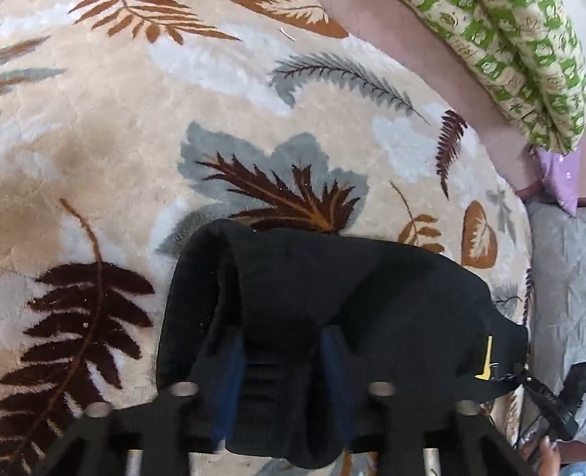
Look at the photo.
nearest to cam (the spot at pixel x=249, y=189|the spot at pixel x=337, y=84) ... the spot at pixel x=249, y=189
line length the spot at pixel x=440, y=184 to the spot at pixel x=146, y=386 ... 35.5 cm
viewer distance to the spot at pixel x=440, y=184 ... 32.2 cm
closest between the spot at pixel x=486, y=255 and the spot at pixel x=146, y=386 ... the spot at pixel x=146, y=386
